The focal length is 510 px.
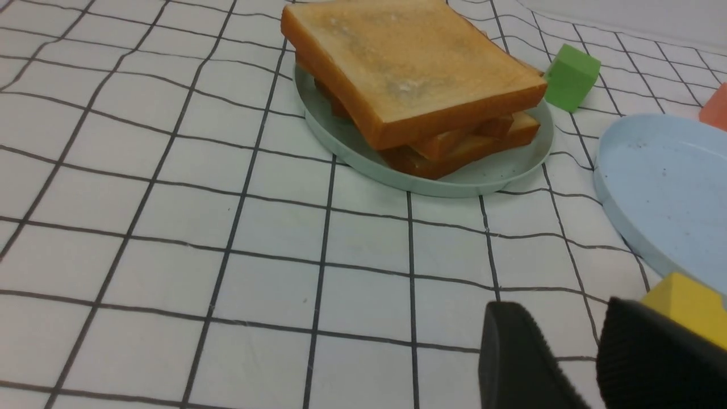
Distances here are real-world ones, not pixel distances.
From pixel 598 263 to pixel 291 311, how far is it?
0.612 feet

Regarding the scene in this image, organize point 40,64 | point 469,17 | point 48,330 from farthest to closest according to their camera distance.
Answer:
point 469,17 → point 40,64 → point 48,330

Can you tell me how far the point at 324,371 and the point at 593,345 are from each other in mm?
141

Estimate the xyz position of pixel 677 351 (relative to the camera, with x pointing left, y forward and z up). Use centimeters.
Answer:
(-5.7, 9.5, -2.6)

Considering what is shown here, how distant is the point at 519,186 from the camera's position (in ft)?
1.118

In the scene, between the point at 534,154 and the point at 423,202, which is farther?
the point at 534,154

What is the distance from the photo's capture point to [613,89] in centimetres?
46.2

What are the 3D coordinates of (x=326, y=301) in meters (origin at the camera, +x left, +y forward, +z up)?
(0.020, 0.252, -0.045)

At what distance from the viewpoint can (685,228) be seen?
1.139 feet

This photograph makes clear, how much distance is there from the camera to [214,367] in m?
0.219

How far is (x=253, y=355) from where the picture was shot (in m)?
0.226

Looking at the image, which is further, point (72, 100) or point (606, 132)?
point (606, 132)

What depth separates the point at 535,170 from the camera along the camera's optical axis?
35.5 centimetres

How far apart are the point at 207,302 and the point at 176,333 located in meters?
0.020

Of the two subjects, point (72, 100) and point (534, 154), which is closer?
point (72, 100)

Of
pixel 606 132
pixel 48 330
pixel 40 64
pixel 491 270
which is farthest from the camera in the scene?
pixel 606 132

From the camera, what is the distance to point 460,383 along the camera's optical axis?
238mm

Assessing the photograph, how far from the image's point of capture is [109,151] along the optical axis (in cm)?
28.6

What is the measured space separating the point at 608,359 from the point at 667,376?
0.063ft

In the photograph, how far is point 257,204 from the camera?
0.935 ft

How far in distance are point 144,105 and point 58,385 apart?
17.6 centimetres

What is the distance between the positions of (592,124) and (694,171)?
0.083 m

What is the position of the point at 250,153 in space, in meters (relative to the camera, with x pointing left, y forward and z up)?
(0.070, 0.310, 0.035)
